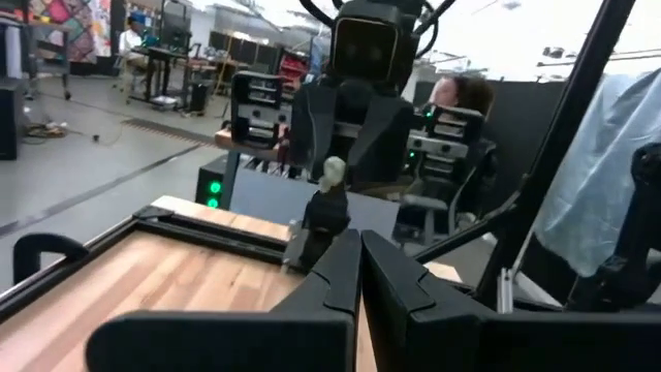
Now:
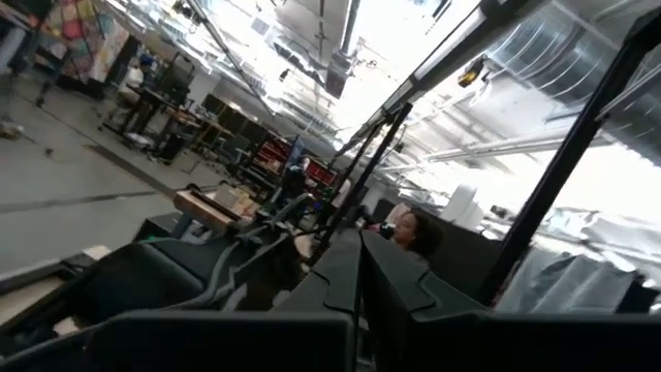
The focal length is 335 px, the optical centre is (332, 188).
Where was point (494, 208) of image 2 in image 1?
[547, 50]
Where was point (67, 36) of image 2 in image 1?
[57, 20]
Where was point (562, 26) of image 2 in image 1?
out of view
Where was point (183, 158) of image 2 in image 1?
[212, 105]
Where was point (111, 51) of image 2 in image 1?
[102, 21]
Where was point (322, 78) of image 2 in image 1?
out of view
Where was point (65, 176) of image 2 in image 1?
[118, 154]
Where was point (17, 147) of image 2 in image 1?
[68, 142]
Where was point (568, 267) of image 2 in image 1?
[652, 83]
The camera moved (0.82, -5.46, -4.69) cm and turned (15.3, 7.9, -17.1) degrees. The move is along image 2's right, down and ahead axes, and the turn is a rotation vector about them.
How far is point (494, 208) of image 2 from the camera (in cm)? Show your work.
Same point in image 1: (547, 50)
Lens distortion: small
Without the rotation = (547, 50) rotated by (-15.3, -7.9, 17.1) degrees = (494, 205)
Disparity in y = 205 − 208 = -3 px, too small to triangulate
Estimated depth ≈ 474.4 cm
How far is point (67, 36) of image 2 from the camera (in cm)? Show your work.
Same point in image 1: (57, 20)
Lens distortion: small
Without the rotation = (57, 20) rotated by (-15.3, -7.9, 17.1) degrees = (64, 31)
Disparity in y = 31 − 36 = -5 px, too small to triangulate
Estimated depth ≈ 481.7 cm
